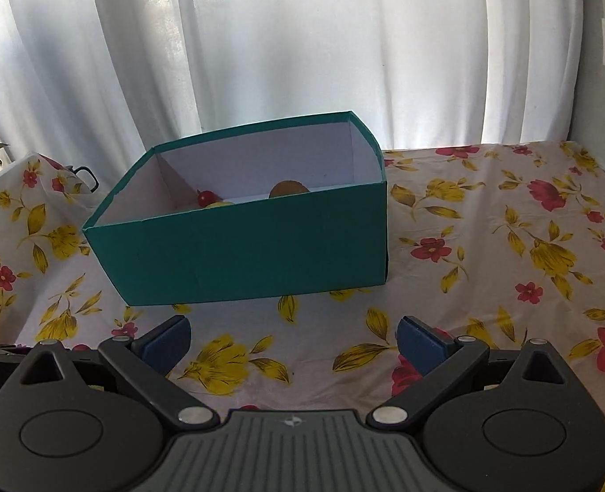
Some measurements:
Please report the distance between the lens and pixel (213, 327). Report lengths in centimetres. 29.8 centimetres
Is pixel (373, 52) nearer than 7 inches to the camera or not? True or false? false
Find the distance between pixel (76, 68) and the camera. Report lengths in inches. 16.5 inches
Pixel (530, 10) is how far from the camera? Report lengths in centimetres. 34.3 centimetres
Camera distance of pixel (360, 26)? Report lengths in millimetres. 405 millimetres
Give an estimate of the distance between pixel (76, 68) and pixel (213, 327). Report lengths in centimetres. 51.6 centimetres
